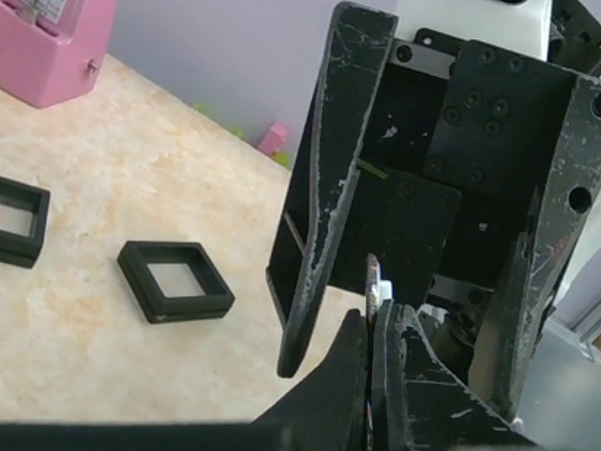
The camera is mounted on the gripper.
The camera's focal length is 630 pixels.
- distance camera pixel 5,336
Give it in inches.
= 16.3
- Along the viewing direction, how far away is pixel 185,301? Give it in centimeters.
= 49.4
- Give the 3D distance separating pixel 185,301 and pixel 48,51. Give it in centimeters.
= 27.9
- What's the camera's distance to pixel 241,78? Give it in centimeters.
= 84.6
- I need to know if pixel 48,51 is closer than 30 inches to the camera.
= yes
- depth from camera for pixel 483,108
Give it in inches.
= 8.3
